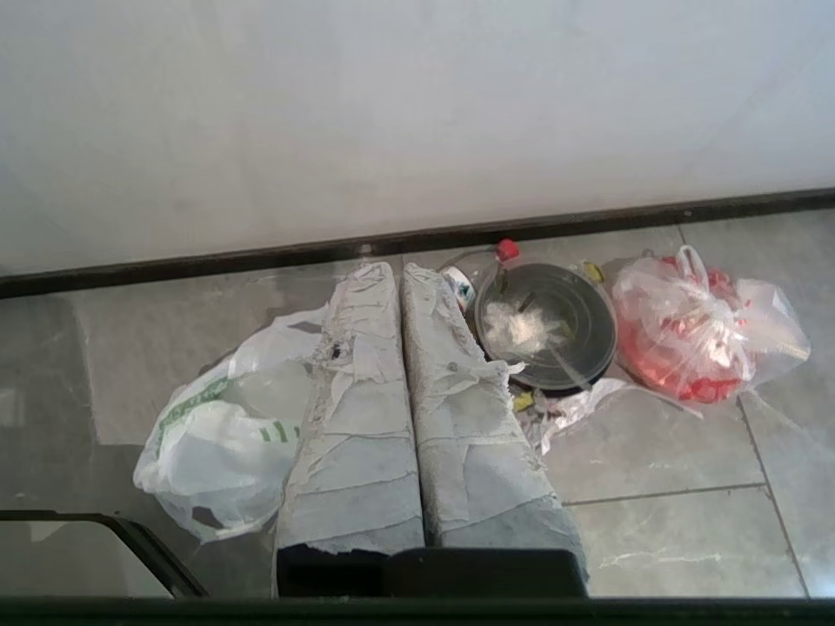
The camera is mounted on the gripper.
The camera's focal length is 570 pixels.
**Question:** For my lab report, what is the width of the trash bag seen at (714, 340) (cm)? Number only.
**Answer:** 20.7

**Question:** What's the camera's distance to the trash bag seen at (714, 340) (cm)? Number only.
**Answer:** 66.5

